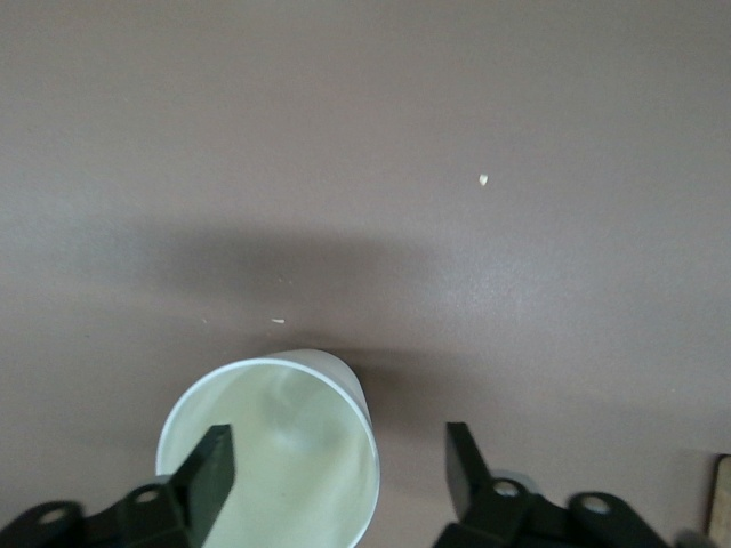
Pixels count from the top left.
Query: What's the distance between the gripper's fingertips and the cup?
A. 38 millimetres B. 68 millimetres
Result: B
